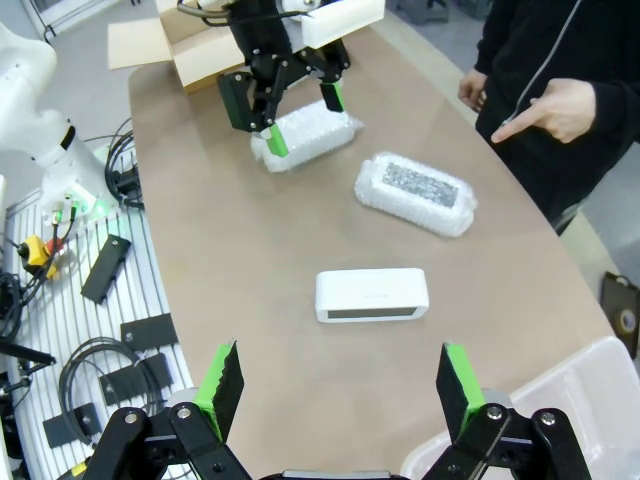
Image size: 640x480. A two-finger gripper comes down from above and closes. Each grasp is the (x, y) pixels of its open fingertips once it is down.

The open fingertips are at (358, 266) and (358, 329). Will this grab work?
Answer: Yes

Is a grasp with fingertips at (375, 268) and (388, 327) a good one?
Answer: Yes

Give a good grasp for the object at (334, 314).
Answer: [[363, 264], [367, 332]]

